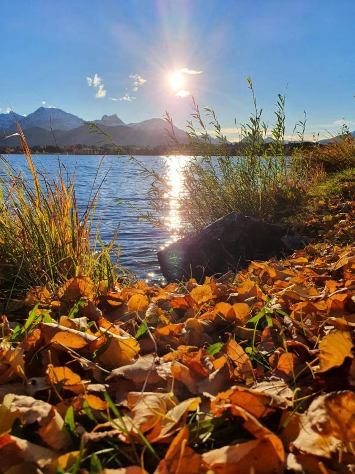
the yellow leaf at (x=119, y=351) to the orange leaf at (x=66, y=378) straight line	7.8 cm.
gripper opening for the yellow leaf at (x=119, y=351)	6.0 cm.
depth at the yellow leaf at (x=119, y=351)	61.4 cm.
